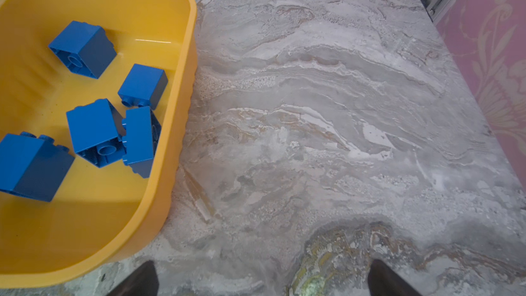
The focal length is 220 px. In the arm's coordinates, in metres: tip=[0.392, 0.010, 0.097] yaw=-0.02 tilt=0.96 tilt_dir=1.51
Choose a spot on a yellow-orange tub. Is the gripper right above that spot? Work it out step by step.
Yellow-orange tub: at (24, 243)
Spot straight below the gripper: (252, 273)
Gap right in the image ~ -0.171 m
Gap up in the image ~ 0.020 m
Image right, in the arm's axes = (cos(yaw), sin(yaw)) = (cos(-0.02), sin(-0.02)) = (1.000, -0.020)
Image up, in the arm's axes = (-sin(yaw), cos(yaw)) = (0.020, 1.000)
Move = gap right * image right + gap up * image up = -0.171 * (1.000, -0.020) + 0.020 * (0.020, 1.000) = (-0.171, 0.023) m
Target = tip + move = (0.392, 0.010) + (-0.171, 0.023) = (0.221, 0.033) m
Distance to move = sqrt((-0.171)**2 + 0.023**2) = 0.173 m
Lined up (within 0.02 m)? 0.173 >= 0.02, so no
